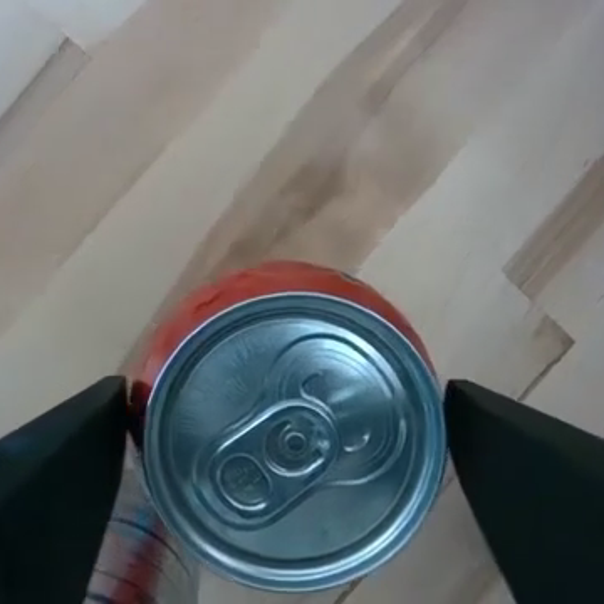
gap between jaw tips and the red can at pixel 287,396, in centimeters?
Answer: About 1.5 centimeters.
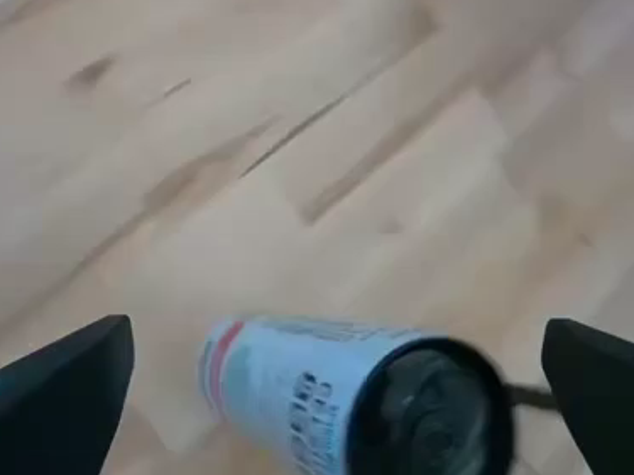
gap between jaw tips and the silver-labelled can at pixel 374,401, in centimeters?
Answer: About 3.5 centimeters.
